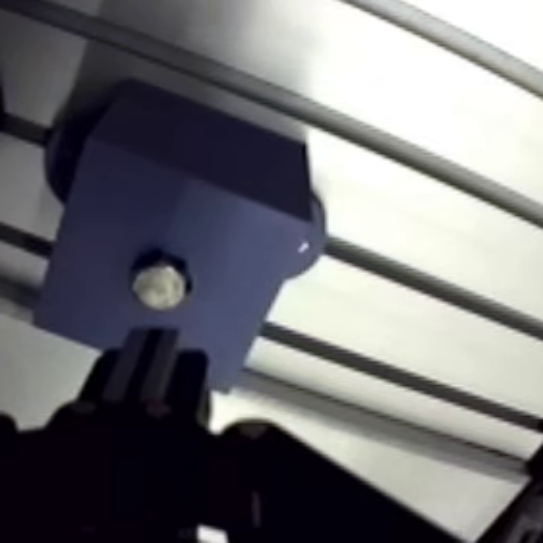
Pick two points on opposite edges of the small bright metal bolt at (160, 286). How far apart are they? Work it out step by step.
Physical size ≈ 1.6 cm
Opposite edges: (143, 269), (179, 304)
Size in the image = √((179 - 143)² + (304 - 269)²) = 50 px
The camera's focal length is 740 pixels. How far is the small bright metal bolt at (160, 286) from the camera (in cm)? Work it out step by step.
Distance from the camera = focal length · physical size / size in the image = 740 · 1.6 / 50 = 23.7 cm
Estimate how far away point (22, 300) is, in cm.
32.4
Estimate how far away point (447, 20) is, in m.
0.264
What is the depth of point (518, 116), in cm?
28.3
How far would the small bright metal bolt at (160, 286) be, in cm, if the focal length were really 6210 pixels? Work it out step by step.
Distance from the camera = focal length · physical size / size in the image = 6210 · 1.6 / 50 = 198.7 cm
